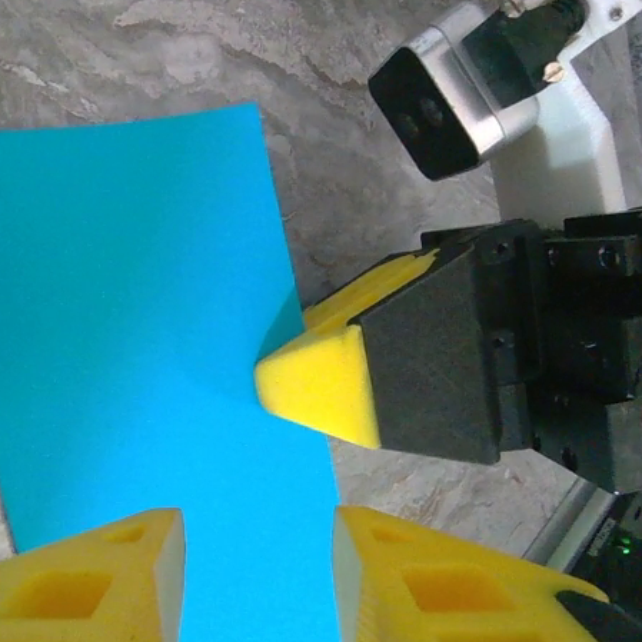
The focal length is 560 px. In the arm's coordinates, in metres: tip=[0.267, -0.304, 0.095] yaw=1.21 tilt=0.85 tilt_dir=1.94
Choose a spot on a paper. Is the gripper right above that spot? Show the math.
Paper: pixel (113, 313)
Going straight down, the gripper lands at: (77, 475)
Offset right in the picture ≈ 0.008 m
Offset up in the picture ≈ 0.044 m
Picture right, in the arm's axes = (cos(yaw), sin(yaw)) = (cos(1.21), sin(1.21)) = (0.353, 0.936)
Picture up, in the arm's axes = (-sin(yaw), cos(yaw)) = (-0.936, 0.353)
Move = offset right × picture right + offset up × picture up = 0.008 × (0.353, 0.936) + 0.044 × (-0.936, 0.353) = (-0.038, 0.023) m
Target = tip + move = (0.267, -0.304) + (-0.038, 0.023) = (0.229, -0.281) m
Distance to move = √((-0.038)² + 0.023²) = 0.044 m
Lined up (within 0.02 m)? 0.044 ≥ 0.02, so no
